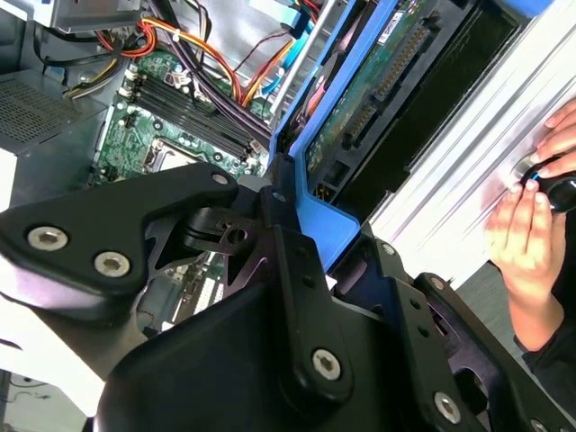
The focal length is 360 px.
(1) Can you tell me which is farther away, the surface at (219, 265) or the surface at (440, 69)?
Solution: The surface at (219, 265)
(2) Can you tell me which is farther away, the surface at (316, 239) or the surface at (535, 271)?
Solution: The surface at (535, 271)
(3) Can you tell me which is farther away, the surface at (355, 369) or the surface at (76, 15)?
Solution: The surface at (76, 15)
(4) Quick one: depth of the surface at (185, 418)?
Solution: 2.1 in
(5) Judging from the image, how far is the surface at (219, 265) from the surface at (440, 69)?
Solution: 16.9 in
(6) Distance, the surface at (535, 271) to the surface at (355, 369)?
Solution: 18.0 in
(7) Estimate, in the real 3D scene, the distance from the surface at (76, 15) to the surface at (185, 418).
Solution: 11.1 in
